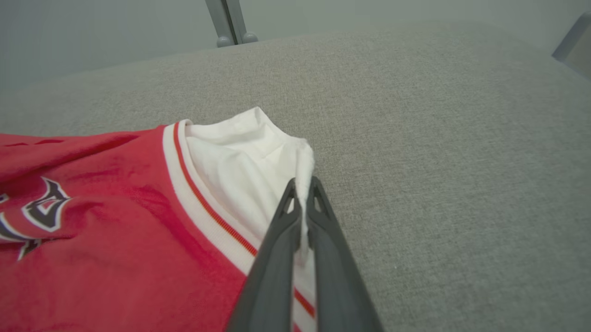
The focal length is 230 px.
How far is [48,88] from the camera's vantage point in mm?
269

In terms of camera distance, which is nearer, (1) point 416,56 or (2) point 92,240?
(2) point 92,240

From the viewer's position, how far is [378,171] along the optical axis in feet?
0.48

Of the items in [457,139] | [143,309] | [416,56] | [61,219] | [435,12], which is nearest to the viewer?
[143,309]

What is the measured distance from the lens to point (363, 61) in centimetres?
23.2

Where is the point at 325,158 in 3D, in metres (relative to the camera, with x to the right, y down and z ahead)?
(0.020, -0.005, 0.156)

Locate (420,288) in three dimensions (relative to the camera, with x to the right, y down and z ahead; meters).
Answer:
(0.060, 0.059, 0.109)

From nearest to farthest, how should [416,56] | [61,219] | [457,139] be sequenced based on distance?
1. [61,219]
2. [457,139]
3. [416,56]

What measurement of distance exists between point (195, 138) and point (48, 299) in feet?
0.36

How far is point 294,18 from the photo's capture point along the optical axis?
58.3cm

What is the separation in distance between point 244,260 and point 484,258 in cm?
12.1

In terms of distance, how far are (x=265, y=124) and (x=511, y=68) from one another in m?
0.25

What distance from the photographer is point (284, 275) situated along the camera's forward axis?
60mm

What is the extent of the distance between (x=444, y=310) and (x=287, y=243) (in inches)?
3.55

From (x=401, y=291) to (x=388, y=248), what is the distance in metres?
0.02

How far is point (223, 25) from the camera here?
0.59 meters

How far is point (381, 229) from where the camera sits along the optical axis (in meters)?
0.12

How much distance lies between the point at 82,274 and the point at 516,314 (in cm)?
20.3

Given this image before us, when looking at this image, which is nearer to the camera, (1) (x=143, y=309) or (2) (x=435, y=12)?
(1) (x=143, y=309)

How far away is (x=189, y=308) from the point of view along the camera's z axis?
9.5cm

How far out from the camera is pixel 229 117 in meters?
0.19

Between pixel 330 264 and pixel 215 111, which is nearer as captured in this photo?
pixel 330 264

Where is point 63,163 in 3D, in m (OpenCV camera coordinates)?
(-0.159, -0.002, 0.149)
